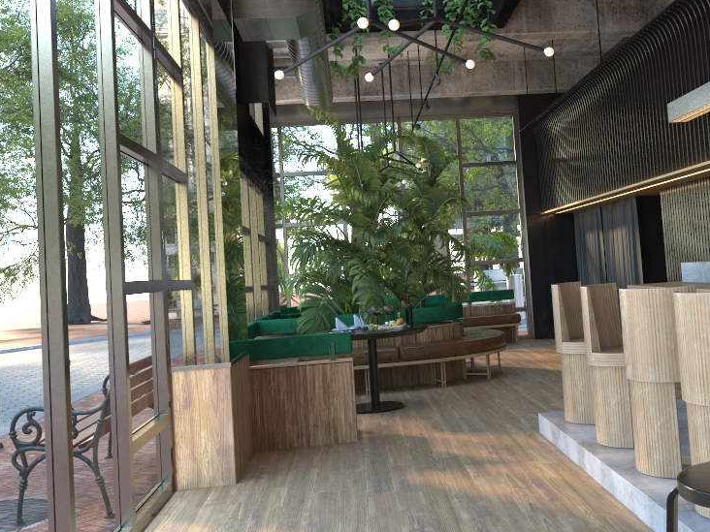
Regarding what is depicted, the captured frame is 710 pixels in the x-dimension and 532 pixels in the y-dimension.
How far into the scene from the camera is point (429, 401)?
8.45 meters

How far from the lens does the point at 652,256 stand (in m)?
10.8

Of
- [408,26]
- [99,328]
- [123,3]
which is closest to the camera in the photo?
[99,328]

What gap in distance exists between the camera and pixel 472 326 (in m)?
13.4

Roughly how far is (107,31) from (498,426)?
4.10 m

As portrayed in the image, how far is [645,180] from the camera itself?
8709mm

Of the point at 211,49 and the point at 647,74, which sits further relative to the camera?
the point at 647,74

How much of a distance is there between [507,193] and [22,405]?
11346 millimetres

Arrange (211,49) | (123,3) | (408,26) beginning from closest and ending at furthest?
(123,3), (211,49), (408,26)

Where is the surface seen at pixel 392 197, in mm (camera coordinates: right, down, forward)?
(446, -823, 10310)

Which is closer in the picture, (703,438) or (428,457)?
(703,438)

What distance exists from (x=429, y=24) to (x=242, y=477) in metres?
3.22

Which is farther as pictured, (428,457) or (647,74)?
(647,74)

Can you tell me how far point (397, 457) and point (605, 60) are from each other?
4.73 metres

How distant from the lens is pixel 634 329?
172 inches

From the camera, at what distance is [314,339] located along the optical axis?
6.85 meters

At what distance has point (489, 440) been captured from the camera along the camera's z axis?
251 inches

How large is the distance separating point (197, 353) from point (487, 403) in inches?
127

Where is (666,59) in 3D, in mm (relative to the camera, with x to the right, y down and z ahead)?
(2991, -1989, 7902)

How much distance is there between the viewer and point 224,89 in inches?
246

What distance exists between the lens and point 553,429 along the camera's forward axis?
19.6 feet

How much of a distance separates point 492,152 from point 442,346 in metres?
5.70

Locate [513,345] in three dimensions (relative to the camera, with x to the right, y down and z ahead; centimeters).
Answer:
(244, 123, 1319)
